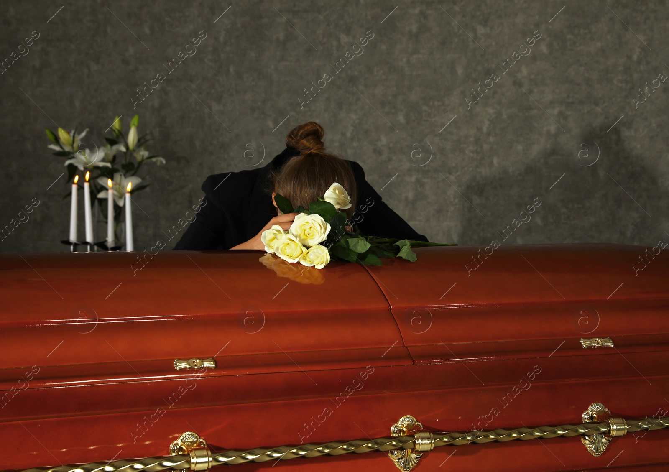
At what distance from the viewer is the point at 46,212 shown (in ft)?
10.4

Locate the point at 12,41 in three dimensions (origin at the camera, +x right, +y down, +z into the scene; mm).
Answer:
(-1797, -1086, 3016)

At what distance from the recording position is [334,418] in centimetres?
87

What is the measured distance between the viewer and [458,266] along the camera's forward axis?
3.40 ft

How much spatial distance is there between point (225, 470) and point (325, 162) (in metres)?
0.88

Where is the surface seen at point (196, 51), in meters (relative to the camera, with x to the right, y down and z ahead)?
(-0.80, -1.08, 3.14)

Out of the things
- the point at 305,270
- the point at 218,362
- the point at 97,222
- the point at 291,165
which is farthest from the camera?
the point at 97,222

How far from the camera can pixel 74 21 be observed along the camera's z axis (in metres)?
3.04

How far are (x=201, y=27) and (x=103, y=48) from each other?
1.86 ft

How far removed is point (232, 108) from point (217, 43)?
1.24 ft

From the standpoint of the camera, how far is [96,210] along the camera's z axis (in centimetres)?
255

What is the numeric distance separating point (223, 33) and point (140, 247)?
4.44ft

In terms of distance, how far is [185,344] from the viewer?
2.69 ft

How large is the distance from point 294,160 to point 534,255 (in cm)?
73

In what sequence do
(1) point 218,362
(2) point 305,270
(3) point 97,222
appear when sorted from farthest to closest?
(3) point 97,222 > (2) point 305,270 > (1) point 218,362

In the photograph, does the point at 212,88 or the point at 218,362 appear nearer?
the point at 218,362

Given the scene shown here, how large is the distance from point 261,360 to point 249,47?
270 centimetres

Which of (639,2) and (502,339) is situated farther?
(639,2)

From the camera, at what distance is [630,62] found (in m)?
3.28

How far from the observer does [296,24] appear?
319 centimetres

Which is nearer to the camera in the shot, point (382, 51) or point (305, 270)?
point (305, 270)

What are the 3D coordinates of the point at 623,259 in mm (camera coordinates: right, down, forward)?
(605, 50, 1132)

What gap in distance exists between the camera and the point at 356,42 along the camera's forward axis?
3227mm
